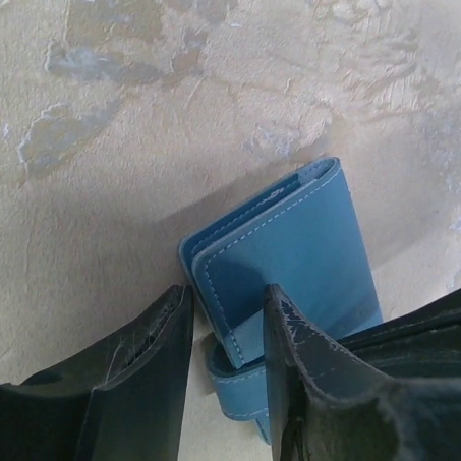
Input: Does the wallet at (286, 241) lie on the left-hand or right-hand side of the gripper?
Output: right
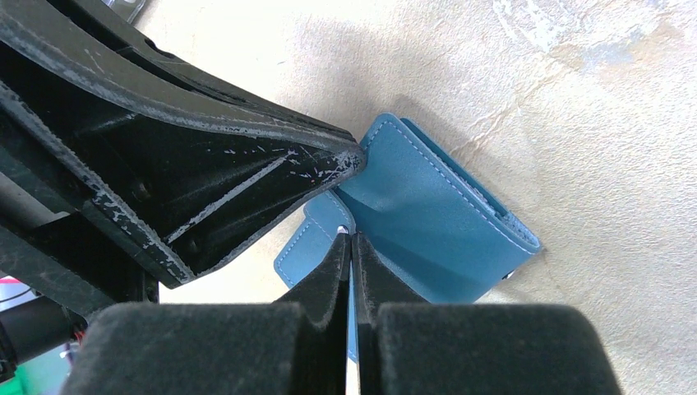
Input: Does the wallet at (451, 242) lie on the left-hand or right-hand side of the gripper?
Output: right
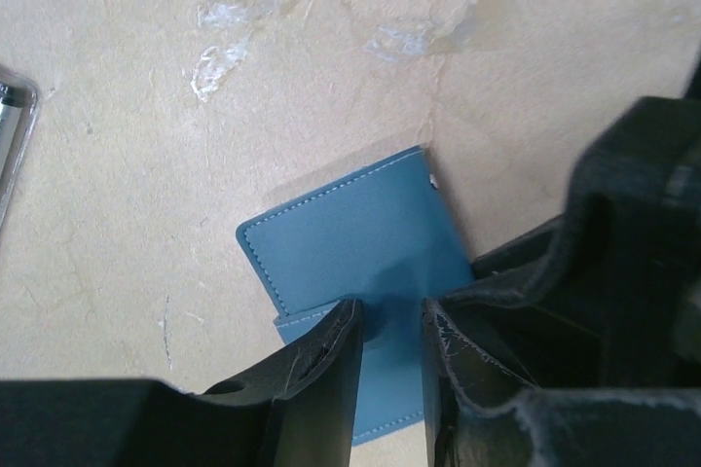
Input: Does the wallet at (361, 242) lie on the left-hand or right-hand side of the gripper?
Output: left
